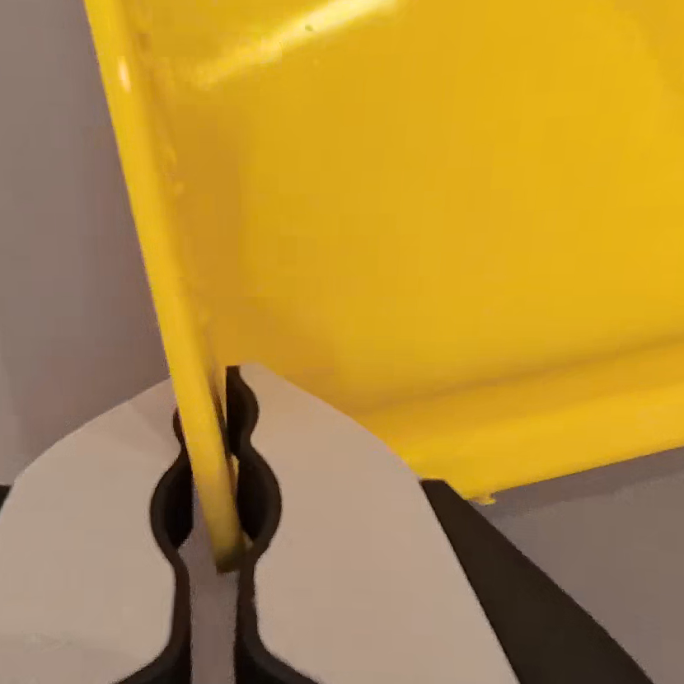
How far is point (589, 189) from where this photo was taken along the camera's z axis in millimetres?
228

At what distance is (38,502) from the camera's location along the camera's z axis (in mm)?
83

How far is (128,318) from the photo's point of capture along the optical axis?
20.3 cm

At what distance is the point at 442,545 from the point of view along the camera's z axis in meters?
0.09

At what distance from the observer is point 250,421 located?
0.11m

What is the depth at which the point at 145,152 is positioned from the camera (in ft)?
0.33

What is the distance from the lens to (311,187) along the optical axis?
20.8cm

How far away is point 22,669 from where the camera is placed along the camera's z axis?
0.06 meters

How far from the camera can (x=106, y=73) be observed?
0.10 m
